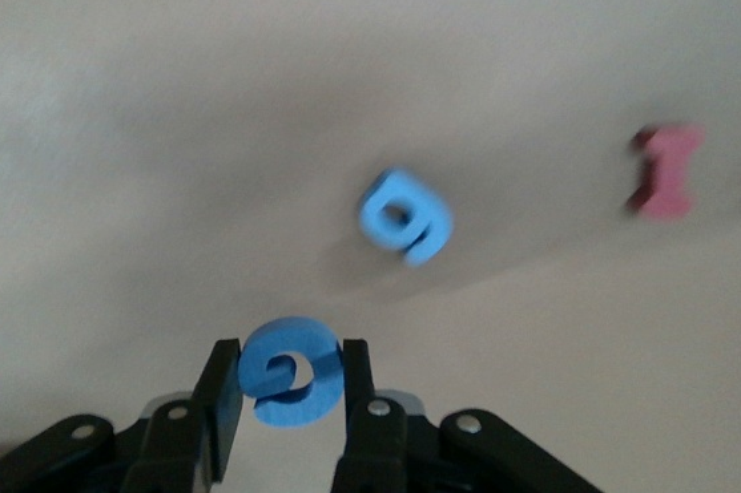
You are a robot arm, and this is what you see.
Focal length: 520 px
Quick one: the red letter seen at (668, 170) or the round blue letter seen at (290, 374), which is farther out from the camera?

The red letter

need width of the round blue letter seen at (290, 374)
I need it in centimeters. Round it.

3 centimeters

